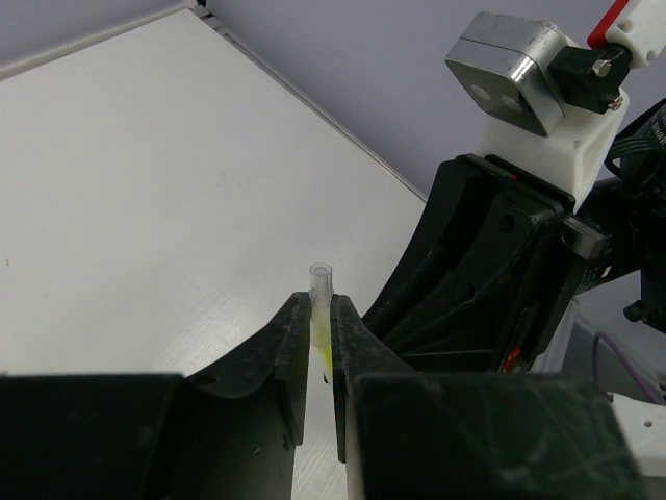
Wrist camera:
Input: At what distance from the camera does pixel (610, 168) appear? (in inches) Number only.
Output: 8.1
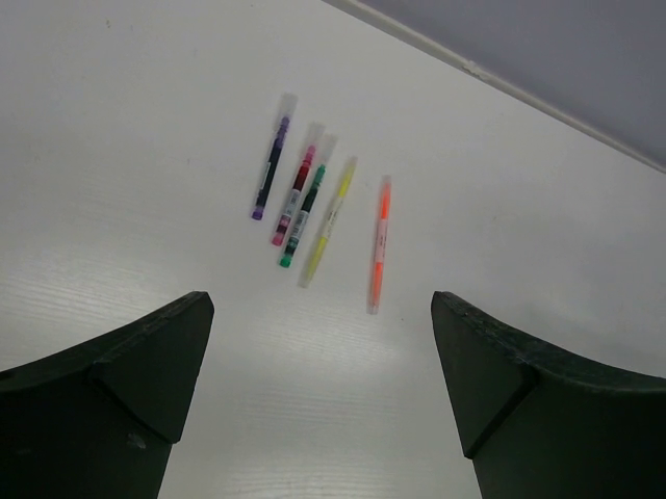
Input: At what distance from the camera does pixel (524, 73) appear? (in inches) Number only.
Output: 22.4
